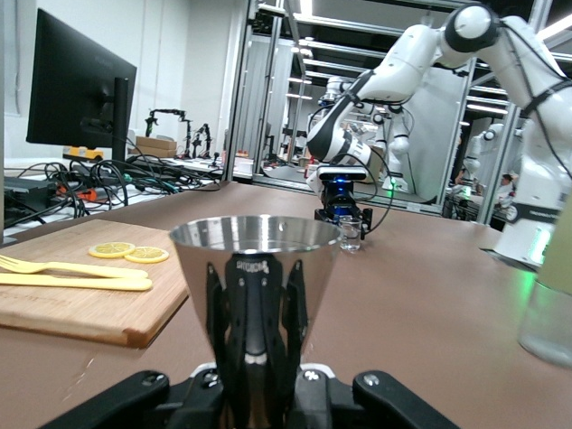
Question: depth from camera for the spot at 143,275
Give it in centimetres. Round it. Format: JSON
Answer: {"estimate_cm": 40}

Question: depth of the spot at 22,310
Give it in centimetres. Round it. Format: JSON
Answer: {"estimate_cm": 31}

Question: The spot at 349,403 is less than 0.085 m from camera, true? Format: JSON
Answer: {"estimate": false}

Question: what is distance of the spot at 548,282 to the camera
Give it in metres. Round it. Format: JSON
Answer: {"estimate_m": 0.40}

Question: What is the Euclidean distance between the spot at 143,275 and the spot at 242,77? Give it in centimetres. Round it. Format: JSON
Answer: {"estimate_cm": 135}

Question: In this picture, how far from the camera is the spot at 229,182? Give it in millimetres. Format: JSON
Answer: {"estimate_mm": 1580}

